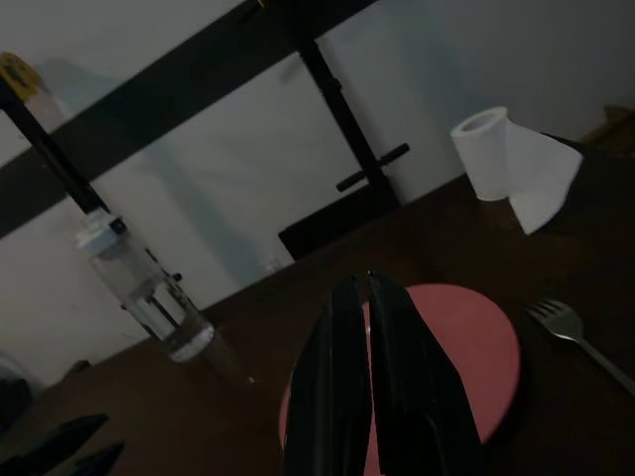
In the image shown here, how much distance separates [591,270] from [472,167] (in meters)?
0.183

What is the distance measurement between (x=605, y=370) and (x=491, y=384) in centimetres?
6.9

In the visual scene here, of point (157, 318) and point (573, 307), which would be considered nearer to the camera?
point (573, 307)

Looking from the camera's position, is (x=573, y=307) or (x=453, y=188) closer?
(x=573, y=307)

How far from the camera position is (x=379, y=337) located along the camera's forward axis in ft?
0.259

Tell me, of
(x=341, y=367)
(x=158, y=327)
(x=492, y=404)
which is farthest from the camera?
(x=158, y=327)

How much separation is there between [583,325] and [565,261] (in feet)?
0.267

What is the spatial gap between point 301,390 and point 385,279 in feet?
0.115

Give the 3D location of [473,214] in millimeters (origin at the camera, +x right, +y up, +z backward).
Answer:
(194, 23, -494)

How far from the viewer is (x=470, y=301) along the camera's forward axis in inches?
13.73

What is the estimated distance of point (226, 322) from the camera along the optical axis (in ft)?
1.933

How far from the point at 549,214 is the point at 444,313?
141mm

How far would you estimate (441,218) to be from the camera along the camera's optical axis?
20.79 inches

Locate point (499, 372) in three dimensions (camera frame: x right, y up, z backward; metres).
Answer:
(0.129, -0.098, -0.282)

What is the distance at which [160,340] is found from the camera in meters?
0.538

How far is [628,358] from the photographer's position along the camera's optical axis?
254mm

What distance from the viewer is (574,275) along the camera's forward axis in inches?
13.18

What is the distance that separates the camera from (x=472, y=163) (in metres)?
0.466

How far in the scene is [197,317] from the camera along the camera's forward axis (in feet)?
1.916

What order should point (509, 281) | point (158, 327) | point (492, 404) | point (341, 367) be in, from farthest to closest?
point (158, 327), point (509, 281), point (492, 404), point (341, 367)

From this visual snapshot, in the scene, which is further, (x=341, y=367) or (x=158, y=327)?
(x=158, y=327)

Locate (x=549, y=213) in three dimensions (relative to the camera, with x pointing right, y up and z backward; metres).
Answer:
(0.221, 0.019, -0.381)

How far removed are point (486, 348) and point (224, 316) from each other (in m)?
0.409
